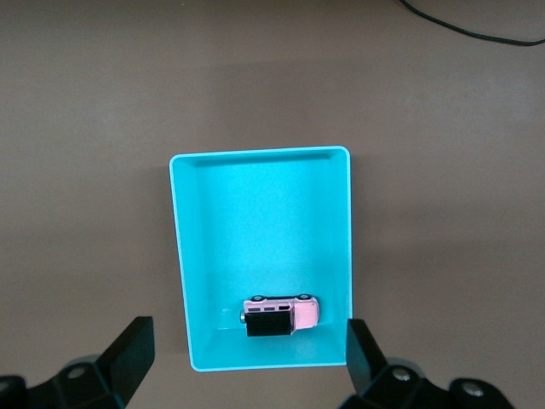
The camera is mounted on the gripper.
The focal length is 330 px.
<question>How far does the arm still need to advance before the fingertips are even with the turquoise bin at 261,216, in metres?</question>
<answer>0.377 m from the fingertips.</answer>
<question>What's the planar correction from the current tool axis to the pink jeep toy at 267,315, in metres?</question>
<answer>Move 0.003 m right and 0.154 m down.</answer>
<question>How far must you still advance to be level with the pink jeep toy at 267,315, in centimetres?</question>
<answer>It's 34.0 cm.</answer>
